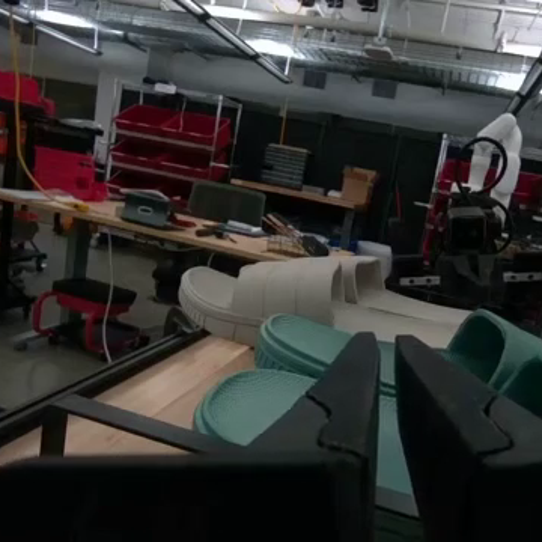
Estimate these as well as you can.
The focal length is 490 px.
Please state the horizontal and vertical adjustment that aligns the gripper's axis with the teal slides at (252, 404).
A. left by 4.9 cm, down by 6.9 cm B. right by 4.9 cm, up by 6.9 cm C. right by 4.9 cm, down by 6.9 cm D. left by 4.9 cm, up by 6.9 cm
A

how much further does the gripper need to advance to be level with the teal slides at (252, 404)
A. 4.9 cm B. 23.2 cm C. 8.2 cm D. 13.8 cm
C

